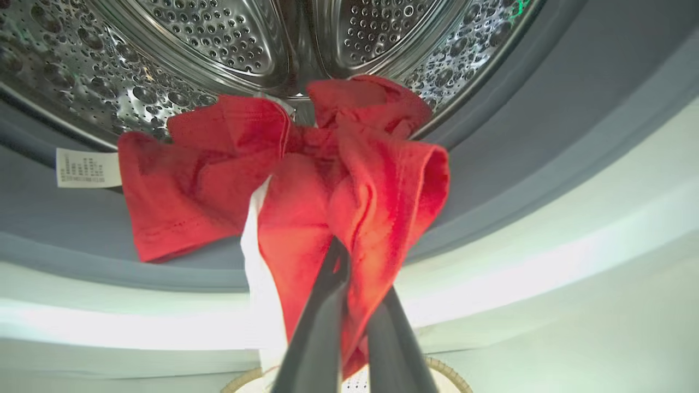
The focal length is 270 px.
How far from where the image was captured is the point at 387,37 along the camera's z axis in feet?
1.281

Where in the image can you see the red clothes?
(355, 180)

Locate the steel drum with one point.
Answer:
(219, 33)

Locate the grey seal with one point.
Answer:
[546,136]

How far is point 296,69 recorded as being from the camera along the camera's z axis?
41.6 centimetres

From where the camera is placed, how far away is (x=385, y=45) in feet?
1.308

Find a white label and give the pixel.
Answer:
[88,167]
